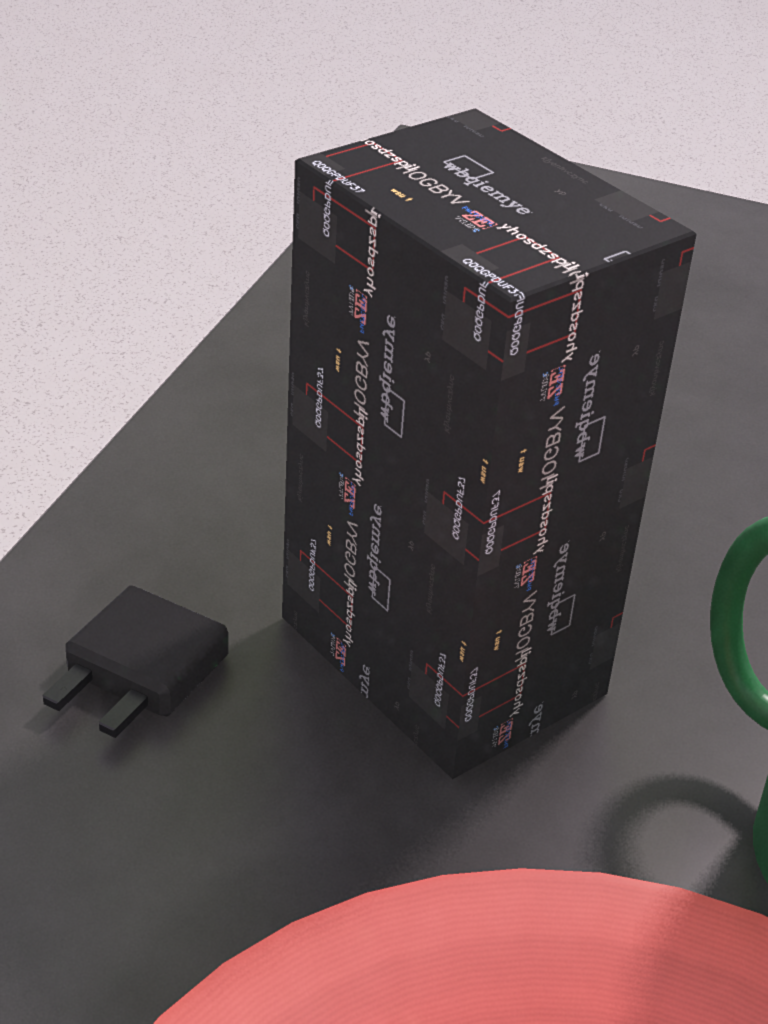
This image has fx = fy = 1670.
Operator: Report the point-to-point distance between the surface at column 545, row 536 and the plug at column 140, row 657. Report lengths in meters. A rough figure will do.
Robot: About 0.14 metres
Operator: Find the distance between the box at column 471, row 424 and the camera. Report lengths in meters. A rough figure will do.
Robot: About 0.45 metres
Operator: From the viewpoint of this shot, is the plug at column 140, row 657 under 1 metre away? (Y/N)
Robot: Y
Operator: How far is the surface at column 545, row 536 from where the picture was taken? Report lengths in meters. A rough figure will do.
Robot: About 0.48 metres
Operator: How far off is the surface at column 225, row 862 from whoever took this picture? Report lengths in meters. A rough figure will do.
Robot: About 0.49 metres
Operator: Distance between the surface at column 551, row 125 and the box at column 471, row 424 please
Report lengths in meters. A rough figure will do.
Robot: About 2.50 metres
Operator: Checking: how far is the surface at column 291, row 942 from the surface at column 503, row 638? Report lengths in meters. A rough figure will do.
Robot: About 0.11 metres
